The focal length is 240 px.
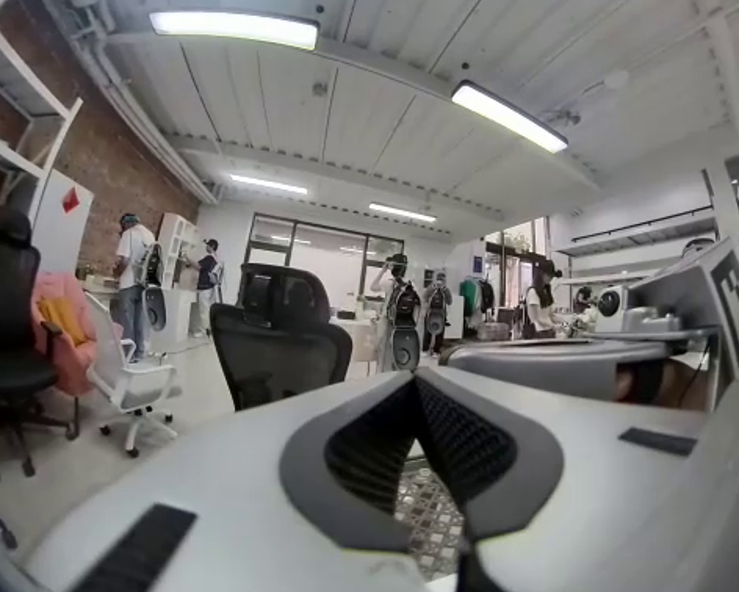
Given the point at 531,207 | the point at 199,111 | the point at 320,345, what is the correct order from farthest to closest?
1. the point at 531,207
2. the point at 199,111
3. the point at 320,345

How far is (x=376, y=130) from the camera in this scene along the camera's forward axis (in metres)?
2.135

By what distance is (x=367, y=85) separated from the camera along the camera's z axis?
1.519m

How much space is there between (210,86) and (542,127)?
303.3 centimetres

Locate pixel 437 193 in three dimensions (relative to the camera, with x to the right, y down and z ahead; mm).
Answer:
(1075, -1631, 3400)

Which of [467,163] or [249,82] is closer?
[249,82]

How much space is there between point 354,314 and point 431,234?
2.664 meters

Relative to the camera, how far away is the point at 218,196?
3921 mm

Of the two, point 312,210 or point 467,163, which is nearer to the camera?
point 467,163

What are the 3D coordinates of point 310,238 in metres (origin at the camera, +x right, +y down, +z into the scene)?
(-1.145, -1.074, 4.409)

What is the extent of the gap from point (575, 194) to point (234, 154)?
16.375ft

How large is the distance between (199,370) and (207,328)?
61.00 inches

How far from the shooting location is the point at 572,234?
3739mm

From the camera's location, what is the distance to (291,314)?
25.65 inches

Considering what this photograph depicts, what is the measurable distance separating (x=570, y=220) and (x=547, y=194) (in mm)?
1818

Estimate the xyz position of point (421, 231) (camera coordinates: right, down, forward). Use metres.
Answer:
(1.061, -1.316, 4.561)

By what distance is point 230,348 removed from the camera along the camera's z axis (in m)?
0.730

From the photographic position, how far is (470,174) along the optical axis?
2.697 meters

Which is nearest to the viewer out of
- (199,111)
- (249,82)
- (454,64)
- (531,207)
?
(454,64)

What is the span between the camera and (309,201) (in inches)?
170.39

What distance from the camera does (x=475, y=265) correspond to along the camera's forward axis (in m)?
4.800

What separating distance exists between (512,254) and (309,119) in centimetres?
445.1

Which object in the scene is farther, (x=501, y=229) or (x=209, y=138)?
(x=501, y=229)
